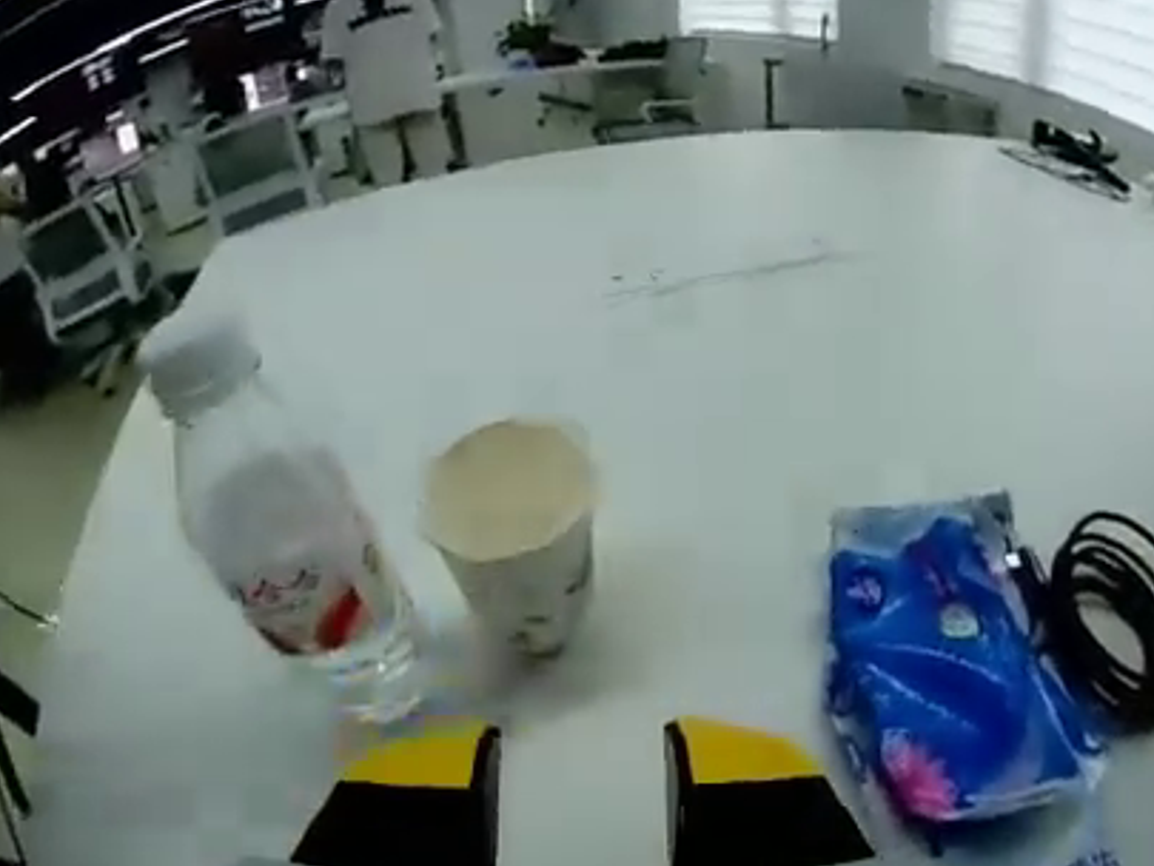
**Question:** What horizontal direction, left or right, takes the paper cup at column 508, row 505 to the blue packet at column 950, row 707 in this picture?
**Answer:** Right.

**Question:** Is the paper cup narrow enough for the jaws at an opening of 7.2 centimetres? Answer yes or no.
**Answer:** Yes.

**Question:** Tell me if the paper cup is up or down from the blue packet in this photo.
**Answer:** Up.

